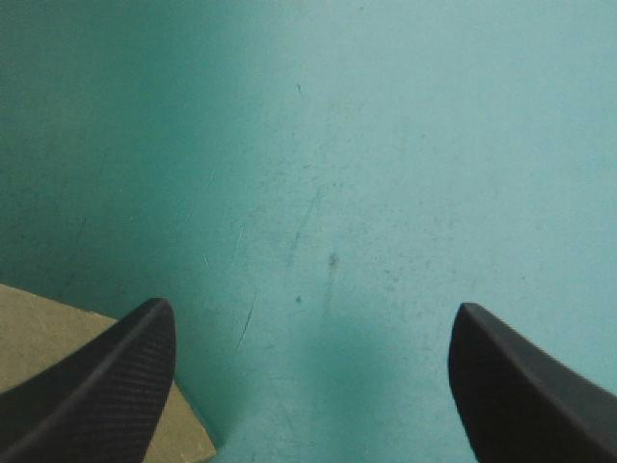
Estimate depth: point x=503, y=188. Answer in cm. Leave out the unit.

35.8

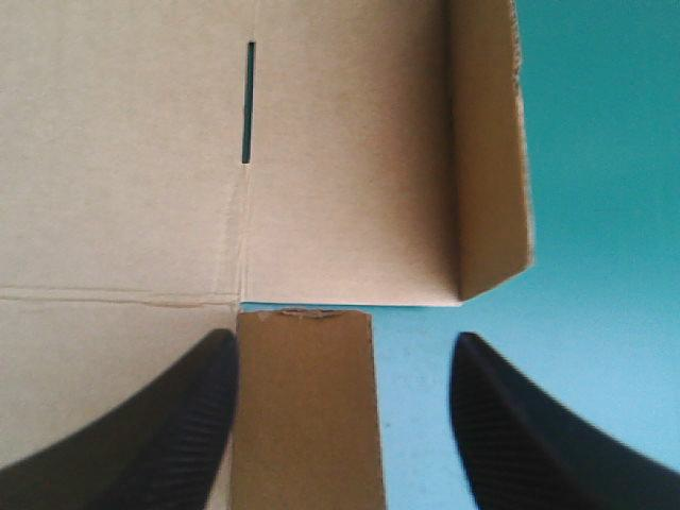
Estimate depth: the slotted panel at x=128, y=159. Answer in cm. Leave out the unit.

21.5

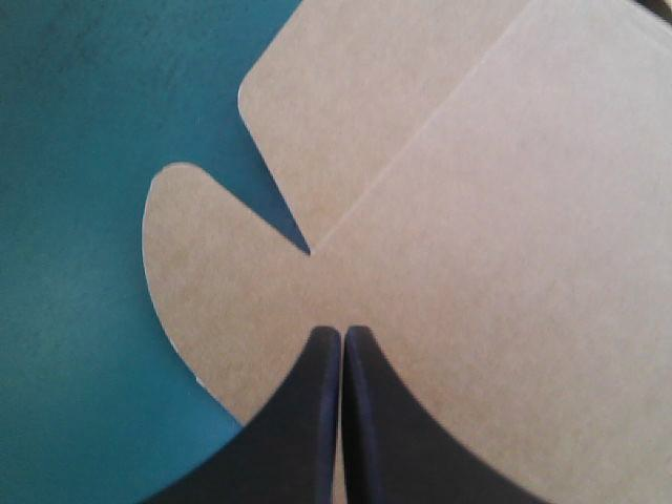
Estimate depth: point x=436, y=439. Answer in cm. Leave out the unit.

7.6

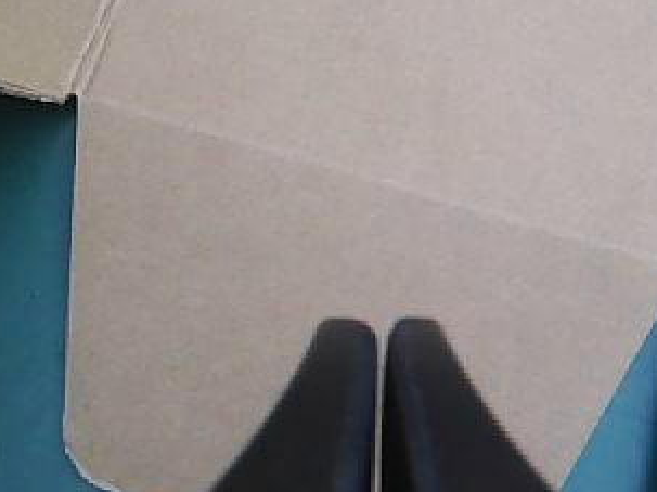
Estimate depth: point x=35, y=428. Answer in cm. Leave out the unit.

29.0

